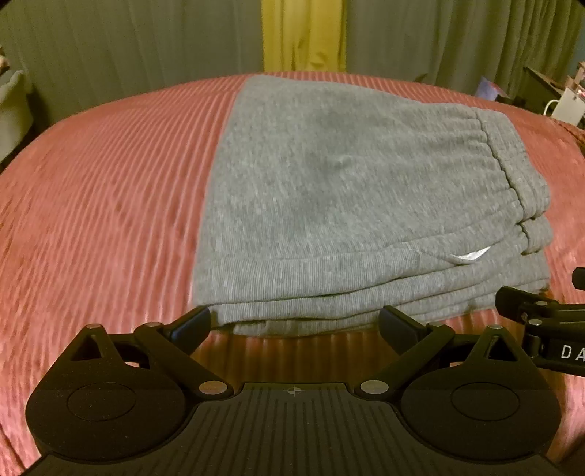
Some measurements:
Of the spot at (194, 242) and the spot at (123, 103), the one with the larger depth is the spot at (123, 103).
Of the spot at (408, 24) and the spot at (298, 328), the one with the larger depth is the spot at (408, 24).
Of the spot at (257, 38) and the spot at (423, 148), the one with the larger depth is the spot at (257, 38).
